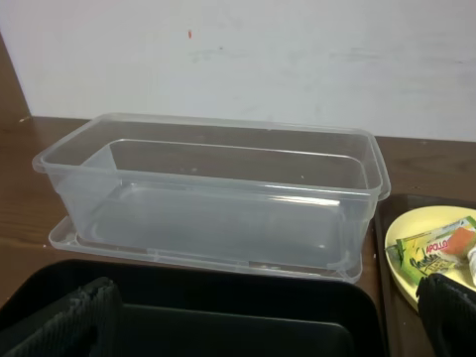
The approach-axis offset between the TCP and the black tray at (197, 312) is 4.9 in.
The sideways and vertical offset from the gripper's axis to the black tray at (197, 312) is 2.3 in left and 6.0 in down.
